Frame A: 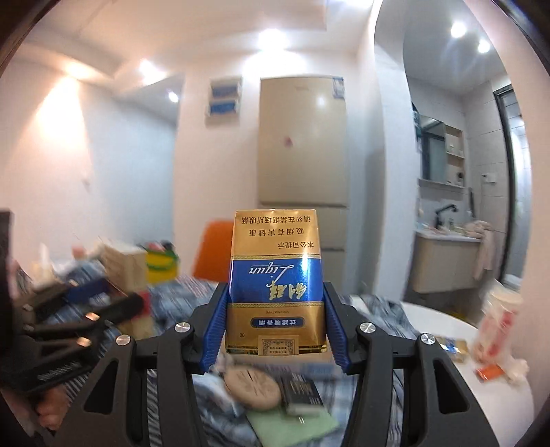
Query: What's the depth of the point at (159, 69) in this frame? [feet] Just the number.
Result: 5.3
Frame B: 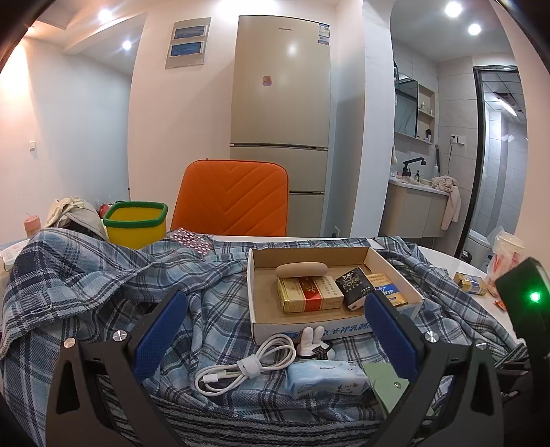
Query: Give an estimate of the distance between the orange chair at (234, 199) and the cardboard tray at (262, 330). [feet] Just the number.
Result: 1.4
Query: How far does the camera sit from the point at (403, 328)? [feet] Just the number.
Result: 0.2
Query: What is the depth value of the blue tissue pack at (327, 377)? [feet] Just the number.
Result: 0.5
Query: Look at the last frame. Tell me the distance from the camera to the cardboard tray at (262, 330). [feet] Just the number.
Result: 0.7
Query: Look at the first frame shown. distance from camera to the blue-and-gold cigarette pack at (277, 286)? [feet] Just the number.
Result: 0.4
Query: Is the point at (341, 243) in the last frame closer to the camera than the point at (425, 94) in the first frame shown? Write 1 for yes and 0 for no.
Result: 1
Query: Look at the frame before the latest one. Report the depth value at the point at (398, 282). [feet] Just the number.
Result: 4.0
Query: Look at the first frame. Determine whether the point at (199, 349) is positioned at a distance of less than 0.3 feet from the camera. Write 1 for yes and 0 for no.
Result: 1
